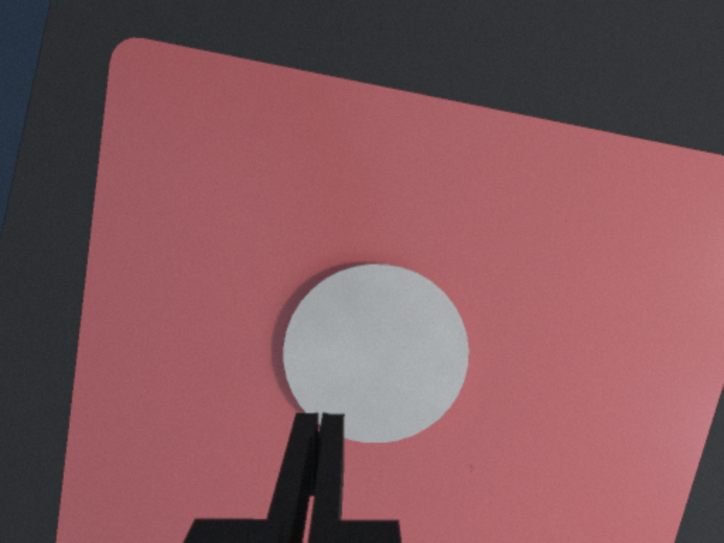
Query: Between the coaster at (376, 351) and the surface at (235, 398), how far is it? I need it in centimetres.
Result: Approx. 7.1 cm
Query: The coaster at (376, 351): more than 37 cm from the lens or not? Yes or no?
Result: No
Query: How far is the surface at (357, 272) from the surface at (663, 402)? I need it in centimetres.
Result: Approx. 16.1 cm
Query: Can you estimate how far the surface at (564, 382) is from the surface at (393, 398)? I need it in centimetres.
Result: Approx. 8.2 cm
Query: What distance separates the surface at (217, 488) from the camera? I need it in centimetres.
Result: Approx. 24.6 cm
Query: What distance is there between the surface at (217, 488) and the surface at (67, 217)? I need it in centimetres.
Result: Approx. 14.6 cm
Query: How far into the scene is the surface at (235, 398), counting from the camera? I need it in centimetres.
Result: Approx. 24.0 cm
Query: Guess how far the surface at (67, 217) is from the lens. I need it in centimetres.
Result: Approx. 22.7 cm
